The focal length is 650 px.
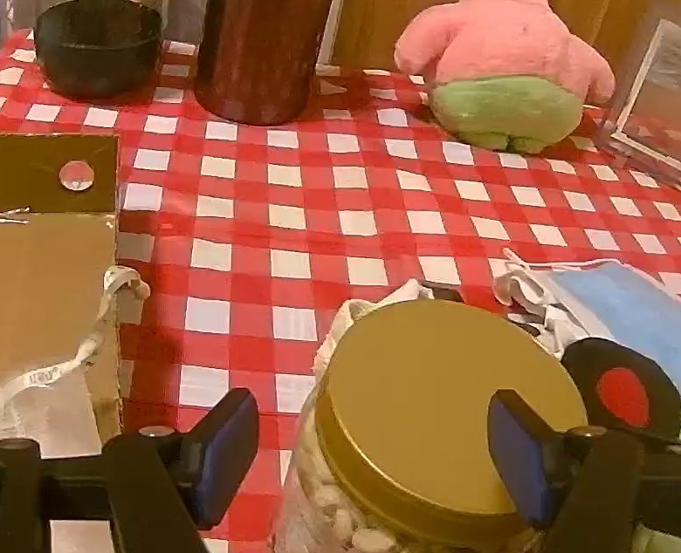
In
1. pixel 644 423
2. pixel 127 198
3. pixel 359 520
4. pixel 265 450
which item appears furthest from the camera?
pixel 127 198

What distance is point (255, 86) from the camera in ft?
1.812

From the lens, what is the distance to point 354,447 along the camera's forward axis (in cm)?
18.8

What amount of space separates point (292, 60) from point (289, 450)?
354 millimetres

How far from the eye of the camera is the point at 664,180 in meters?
0.635

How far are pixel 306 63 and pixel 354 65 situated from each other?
158mm

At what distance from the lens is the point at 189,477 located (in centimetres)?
9.8

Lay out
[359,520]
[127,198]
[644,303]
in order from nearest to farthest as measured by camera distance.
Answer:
[359,520] → [644,303] → [127,198]

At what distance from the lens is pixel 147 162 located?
50.0cm

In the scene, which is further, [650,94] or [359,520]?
[650,94]

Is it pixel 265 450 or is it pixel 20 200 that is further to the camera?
pixel 20 200

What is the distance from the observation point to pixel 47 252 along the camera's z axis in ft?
1.306

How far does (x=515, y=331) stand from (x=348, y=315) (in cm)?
9.8

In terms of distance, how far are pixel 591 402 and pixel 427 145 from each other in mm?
372

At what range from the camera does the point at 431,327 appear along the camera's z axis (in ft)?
0.760

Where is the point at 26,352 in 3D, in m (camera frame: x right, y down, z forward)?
(-0.177, 0.044, 0.336)

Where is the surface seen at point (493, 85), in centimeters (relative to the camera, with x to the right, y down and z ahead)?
(13.7, -17.2, 56.0)

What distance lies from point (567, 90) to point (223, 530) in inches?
19.30

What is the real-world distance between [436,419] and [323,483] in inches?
1.71

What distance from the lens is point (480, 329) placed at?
236 mm

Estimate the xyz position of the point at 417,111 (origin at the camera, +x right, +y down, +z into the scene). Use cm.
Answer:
(7.8, -16.8, 64.7)

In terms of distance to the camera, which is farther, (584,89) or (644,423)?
(584,89)

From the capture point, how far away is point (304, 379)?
376 mm
